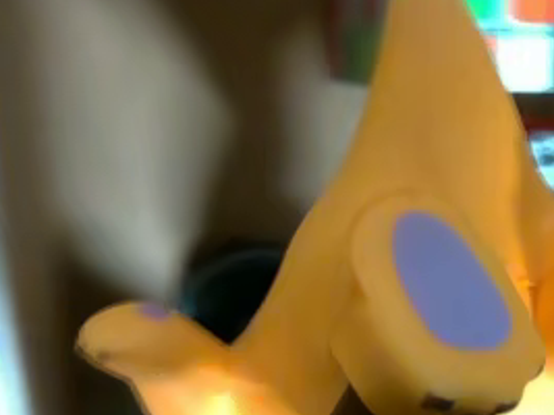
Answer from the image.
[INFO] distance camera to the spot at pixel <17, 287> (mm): 230
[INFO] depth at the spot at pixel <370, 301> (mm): 83
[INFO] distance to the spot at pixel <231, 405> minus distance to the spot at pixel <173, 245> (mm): -120
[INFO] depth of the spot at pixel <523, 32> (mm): 188
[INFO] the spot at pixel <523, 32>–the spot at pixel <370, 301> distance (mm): 137
